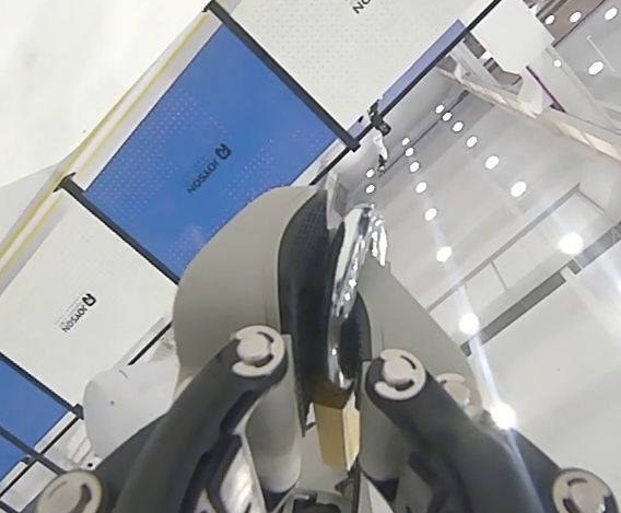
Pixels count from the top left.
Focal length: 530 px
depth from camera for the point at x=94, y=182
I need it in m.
The depth is 3.854 meters.
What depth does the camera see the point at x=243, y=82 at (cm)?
About 331.5 centimeters from the camera.
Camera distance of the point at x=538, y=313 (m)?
The camera is 10.483 meters from the point at x=538, y=313.
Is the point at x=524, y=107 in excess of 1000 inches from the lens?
no
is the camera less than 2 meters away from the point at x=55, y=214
no
